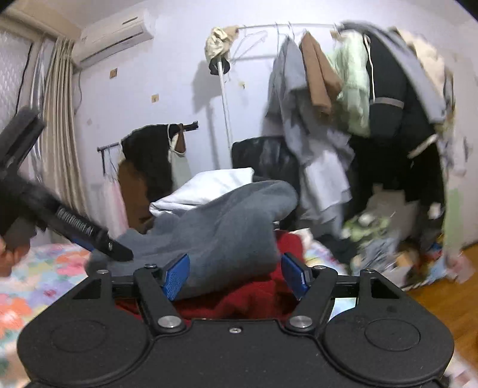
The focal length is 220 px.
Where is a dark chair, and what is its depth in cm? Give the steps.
Pixel: (263, 155)
Edge pixels: (233, 144), (299, 170)
Size in pixels = √((299 − 233)² + (170 − 144)²) = 71 px
Real size ≈ 36.7 cm
Depth = focal length × real size ÷ size in pixels = 220 × 36.7 ÷ 71 = 113.7 cm
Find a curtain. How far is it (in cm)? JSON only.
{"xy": [60, 140], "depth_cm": 127.8}
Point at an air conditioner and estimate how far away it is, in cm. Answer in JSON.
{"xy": [113, 36], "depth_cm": 117.6}
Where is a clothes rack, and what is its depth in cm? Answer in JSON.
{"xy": [352, 98], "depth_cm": 85.0}
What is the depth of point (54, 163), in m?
1.209
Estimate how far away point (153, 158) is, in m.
1.106
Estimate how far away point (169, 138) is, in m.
1.127
